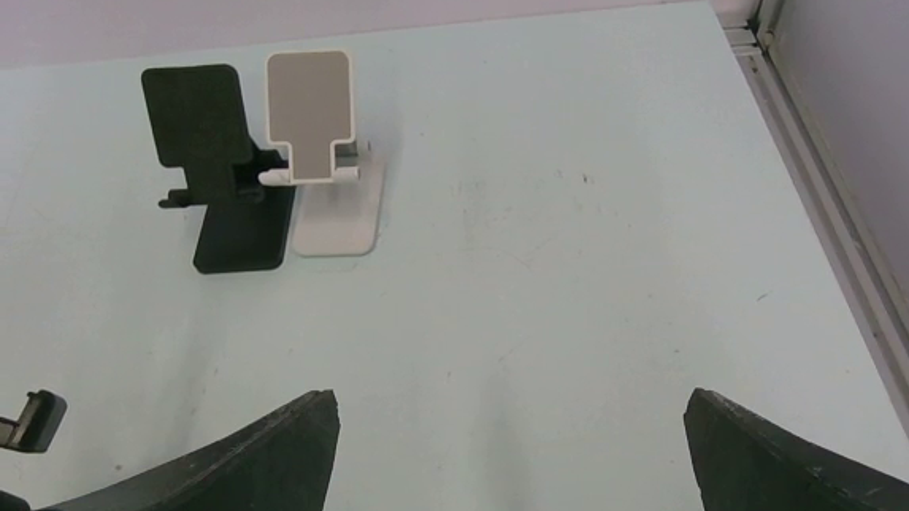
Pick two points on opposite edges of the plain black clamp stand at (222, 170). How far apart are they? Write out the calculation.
True size ≈ 14.9 cm
Opposite edges: (207, 65), (238, 271)
Size in pixels = √((238 − 207)² + (271 − 65)²) = 208 px
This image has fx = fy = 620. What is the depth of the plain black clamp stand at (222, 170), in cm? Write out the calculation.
Depth = focal length × true size ÷ size in pixels = 620 × 14.9 ÷ 208 = 44.4 cm
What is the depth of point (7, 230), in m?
0.518
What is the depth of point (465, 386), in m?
0.433
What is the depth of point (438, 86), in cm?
59.1
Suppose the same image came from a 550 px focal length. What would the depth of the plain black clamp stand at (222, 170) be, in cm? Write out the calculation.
Depth = focal length × true size ÷ size in pixels = 550 × 14.9 ÷ 208 = 39.4 cm
